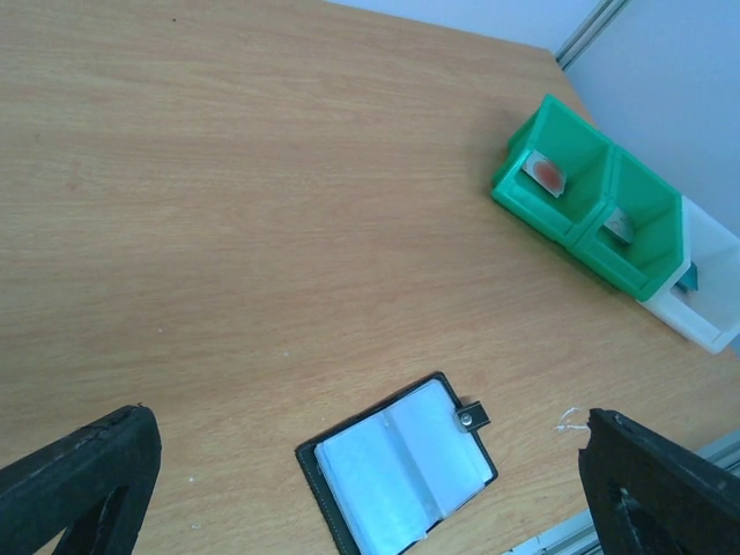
[request] Tool tip moves 420 mm along its heading. Still short of the card holder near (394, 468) afterwards?
[reply] No
[request] Looking at the image, how far left or right of the fingertips is the card holder (mm)? Number only. Positive means right.
[reply] 19
